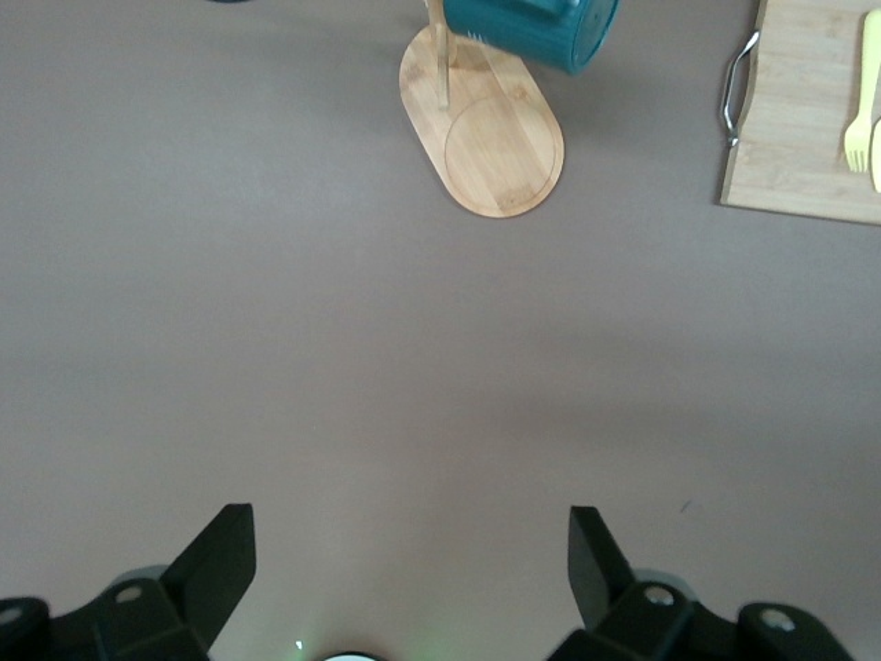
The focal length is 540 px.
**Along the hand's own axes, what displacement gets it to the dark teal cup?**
3.2 inches right, 9.3 inches up, 7.4 inches forward

